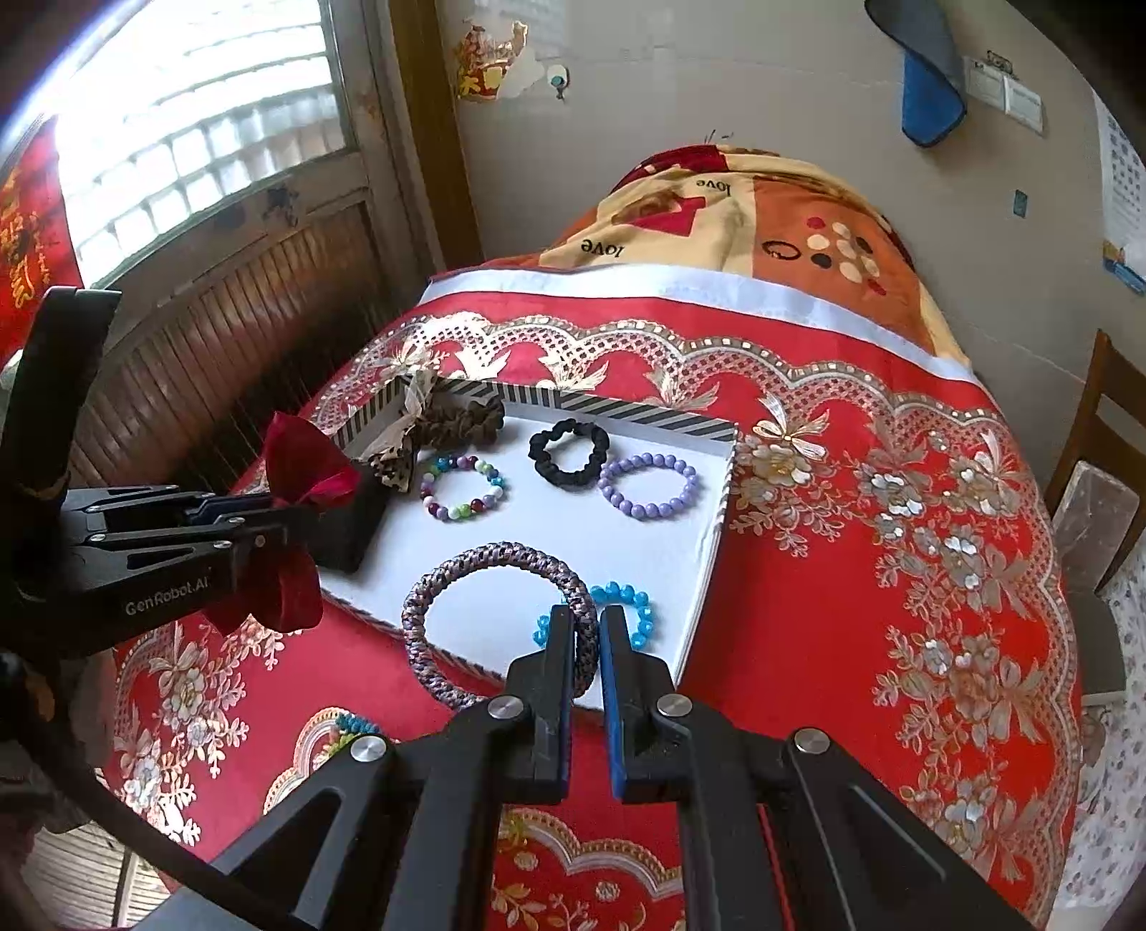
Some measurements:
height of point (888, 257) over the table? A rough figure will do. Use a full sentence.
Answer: Point (888, 257) is 10cm above the table.
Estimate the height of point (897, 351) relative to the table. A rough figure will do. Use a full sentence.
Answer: Relative to the table, the height of point (897, 351) is 5cm.
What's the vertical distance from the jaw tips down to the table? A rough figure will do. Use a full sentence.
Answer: The tool tip's height over the table is 12cm.
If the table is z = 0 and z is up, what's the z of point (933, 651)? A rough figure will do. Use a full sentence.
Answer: Relative to the table, the height of point (933, 651) is 0cm.
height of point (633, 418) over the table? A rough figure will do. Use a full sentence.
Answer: Point (633, 418) is 2cm above the table.
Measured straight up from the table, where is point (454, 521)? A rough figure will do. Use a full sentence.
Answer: Relative to the table, the height of point (454, 521) is 0cm.
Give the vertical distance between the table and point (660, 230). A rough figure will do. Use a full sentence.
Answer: Relative to the table, the height of point (660, 230) is 10cm.
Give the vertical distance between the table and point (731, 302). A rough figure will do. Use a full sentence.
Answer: Relative to the table, the height of point (731, 302) is 6cm.
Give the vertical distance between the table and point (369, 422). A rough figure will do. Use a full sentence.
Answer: Relative to the table, the height of point (369, 422) is 2cm.
